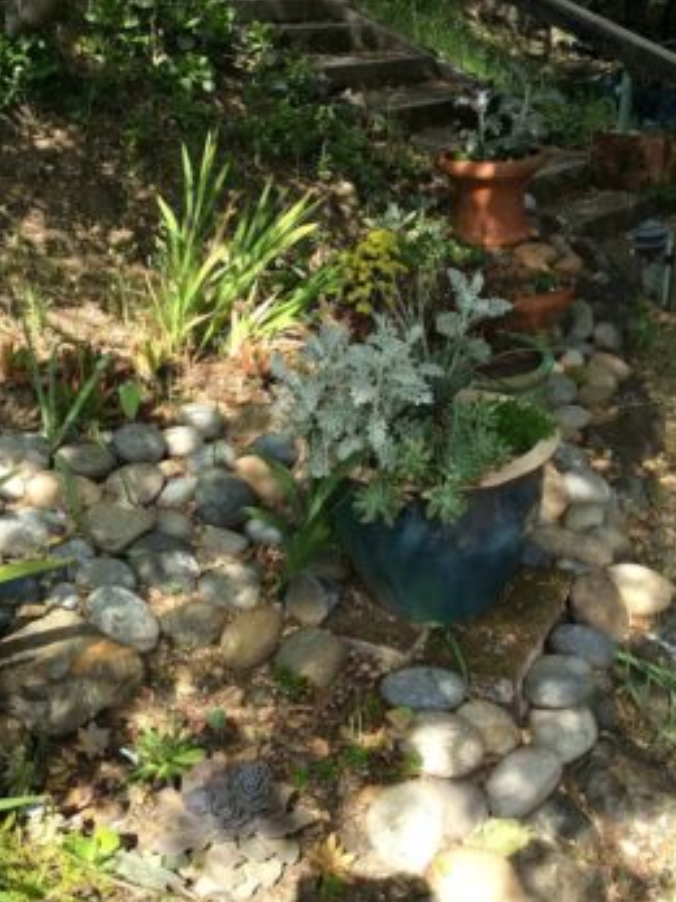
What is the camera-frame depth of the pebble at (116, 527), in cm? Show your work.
Edge pixels: (85, 523), (154, 523)
Actual size across the line of sight ~ 21.2 cm
Apparent size = 154 - 85 = 69 px
Focal length ~ 1100 px
Distance = focal length * actual size / apparent size = 1100 * 21.2 / 69 = 338.0 cm
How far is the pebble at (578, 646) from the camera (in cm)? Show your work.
Edge pixels: (550, 633), (614, 658)
Actual size across the line of sight ~ 20.8 cm
Apparent size = sqrt((614 - 550)**2 + (658 - 633)**2) = 69 px
Distance = focal length * actual size / apparent size = 1100 * 20.8 / 69 = 331.6 cm
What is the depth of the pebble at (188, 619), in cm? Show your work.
Edge pixels: (159, 621), (225, 621)
Actual size across the line of sight ~ 18.8 cm
Apparent size = 225 - 159 = 66 px
Distance = focal length * actual size / apparent size = 1100 * 18.8 / 66 = 313.3 cm
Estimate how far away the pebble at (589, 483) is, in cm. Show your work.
Edge pixels: (562, 487), (610, 487)
Actual size across the line of sight ~ 17.1 cm
Apparent size = 610 - 562 = 48 px
Distance = focal length * actual size / apparent size = 1100 * 17.1 / 48 = 391.9 cm
